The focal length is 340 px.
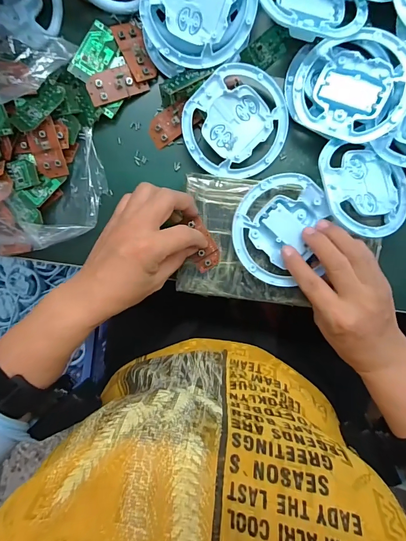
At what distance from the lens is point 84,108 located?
1.180 feet

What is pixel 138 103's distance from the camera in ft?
1.196

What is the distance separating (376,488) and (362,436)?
13.0cm

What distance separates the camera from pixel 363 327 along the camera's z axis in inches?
11.87

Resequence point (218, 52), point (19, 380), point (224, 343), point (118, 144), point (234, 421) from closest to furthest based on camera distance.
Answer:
point (234, 421) < point (19, 380) < point (218, 52) < point (118, 144) < point (224, 343)

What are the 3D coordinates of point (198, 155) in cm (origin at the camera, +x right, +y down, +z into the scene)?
(-0.4, -11.9, 35.5)

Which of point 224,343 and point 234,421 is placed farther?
point 224,343

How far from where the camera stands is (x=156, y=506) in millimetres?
201

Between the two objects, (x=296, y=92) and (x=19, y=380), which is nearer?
(x=19, y=380)

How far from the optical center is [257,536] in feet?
0.644

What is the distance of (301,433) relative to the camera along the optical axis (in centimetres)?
26.2

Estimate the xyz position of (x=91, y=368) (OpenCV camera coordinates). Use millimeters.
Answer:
(-248, 218, 760)

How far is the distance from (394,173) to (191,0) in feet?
0.840

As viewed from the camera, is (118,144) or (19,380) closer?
(19,380)

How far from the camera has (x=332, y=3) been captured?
0.329m

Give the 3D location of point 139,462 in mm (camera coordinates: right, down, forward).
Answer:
(-40, 121, 217)

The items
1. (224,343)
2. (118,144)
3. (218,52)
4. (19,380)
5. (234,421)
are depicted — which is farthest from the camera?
(224,343)

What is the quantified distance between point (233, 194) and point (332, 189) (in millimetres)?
93

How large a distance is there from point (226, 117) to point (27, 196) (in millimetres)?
225

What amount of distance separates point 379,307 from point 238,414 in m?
0.157

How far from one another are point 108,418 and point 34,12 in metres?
0.398

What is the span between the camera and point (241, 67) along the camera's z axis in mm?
333

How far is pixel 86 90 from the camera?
35.1 centimetres
